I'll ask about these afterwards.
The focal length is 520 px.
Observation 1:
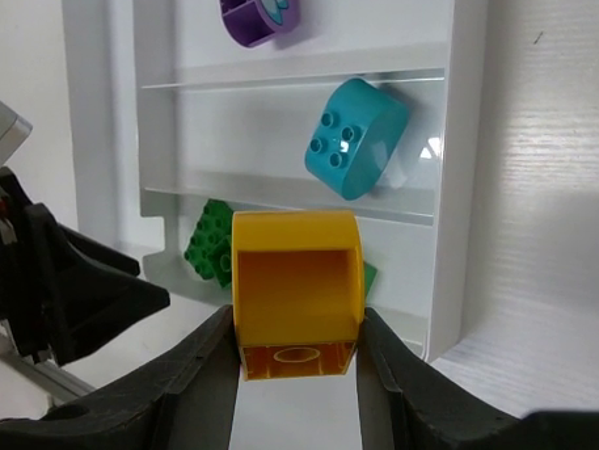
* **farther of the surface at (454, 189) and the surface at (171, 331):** the surface at (171, 331)
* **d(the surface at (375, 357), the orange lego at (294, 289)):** 0.03 metres
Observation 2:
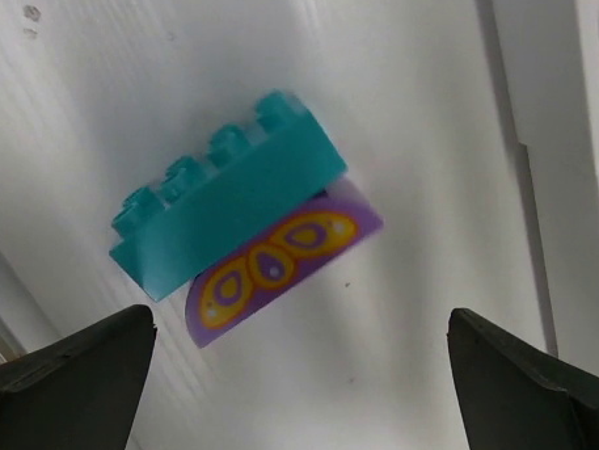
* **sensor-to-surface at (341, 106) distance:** 0.16 metres
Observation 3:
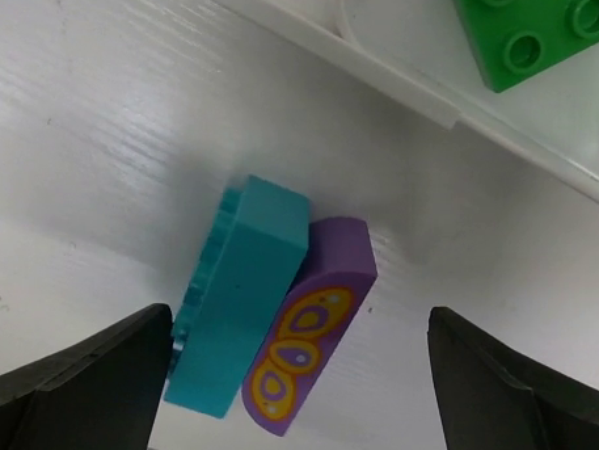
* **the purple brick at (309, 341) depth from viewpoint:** 0.14 metres
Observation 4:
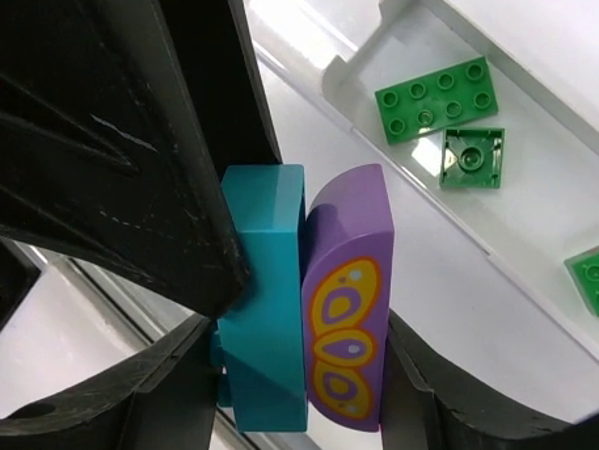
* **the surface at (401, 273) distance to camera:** 0.31 metres
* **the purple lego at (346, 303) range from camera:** 0.11 metres
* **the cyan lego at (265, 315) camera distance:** 0.11 metres
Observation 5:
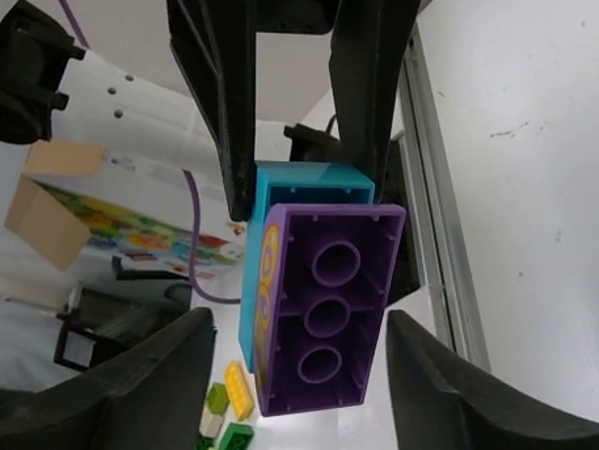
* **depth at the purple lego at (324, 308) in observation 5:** 0.14 metres
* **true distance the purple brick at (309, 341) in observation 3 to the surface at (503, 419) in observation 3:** 0.06 metres
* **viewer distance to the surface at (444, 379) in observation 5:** 0.09 metres
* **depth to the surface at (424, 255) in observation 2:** 0.18 metres
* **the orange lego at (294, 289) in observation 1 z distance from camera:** 0.13 metres
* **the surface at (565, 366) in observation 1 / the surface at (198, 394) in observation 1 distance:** 0.23 metres
